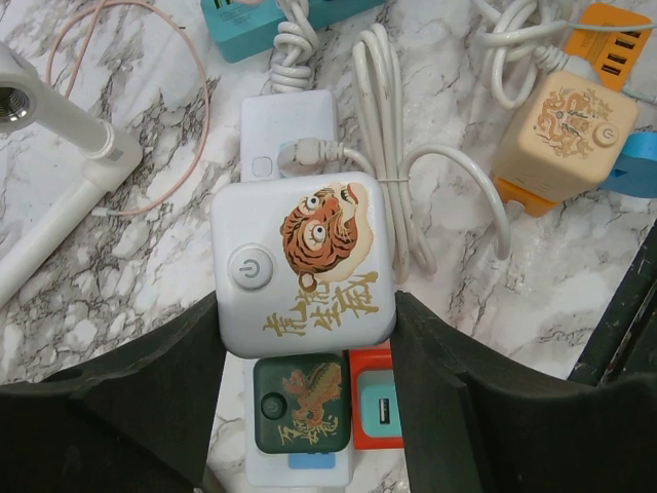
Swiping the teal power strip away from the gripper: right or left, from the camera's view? left
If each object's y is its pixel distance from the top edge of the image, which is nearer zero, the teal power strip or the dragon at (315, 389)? the teal power strip
